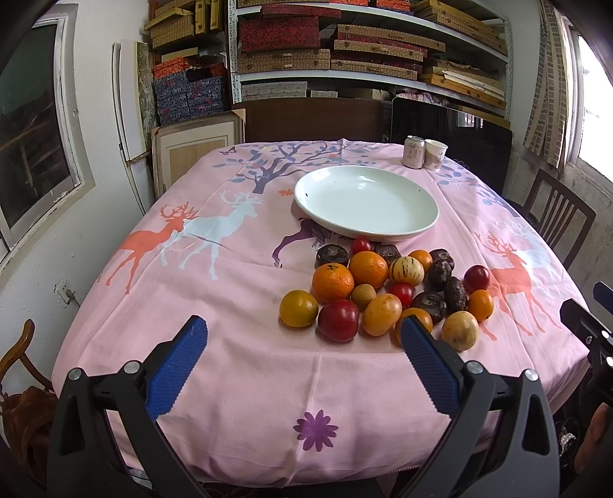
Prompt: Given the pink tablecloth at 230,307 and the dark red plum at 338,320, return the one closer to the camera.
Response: the dark red plum

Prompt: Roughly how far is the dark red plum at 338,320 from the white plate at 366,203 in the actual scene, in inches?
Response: 10.9 inches

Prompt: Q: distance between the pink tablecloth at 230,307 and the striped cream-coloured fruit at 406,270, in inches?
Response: 7.8 inches

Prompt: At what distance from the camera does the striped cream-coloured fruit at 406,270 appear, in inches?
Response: 9.4 inches

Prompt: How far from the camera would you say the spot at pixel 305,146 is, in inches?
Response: 28.5 inches

